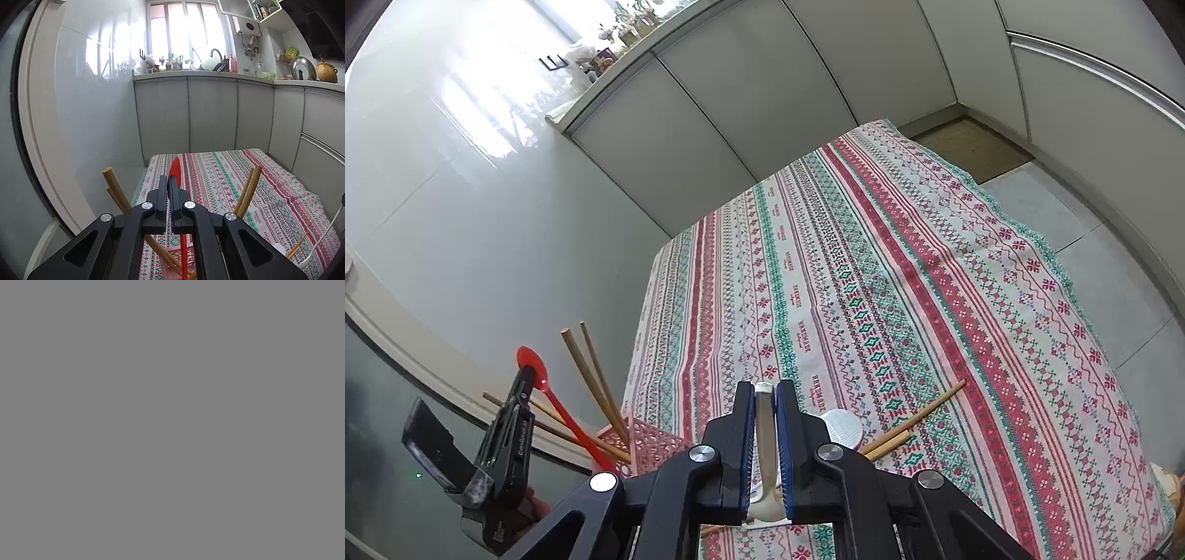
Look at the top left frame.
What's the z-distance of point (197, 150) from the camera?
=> 1078 mm
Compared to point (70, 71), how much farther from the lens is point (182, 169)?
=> 235 mm
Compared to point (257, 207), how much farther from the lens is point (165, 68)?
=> 1085 mm
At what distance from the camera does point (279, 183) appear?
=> 340 mm
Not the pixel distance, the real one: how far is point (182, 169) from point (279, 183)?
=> 393 mm
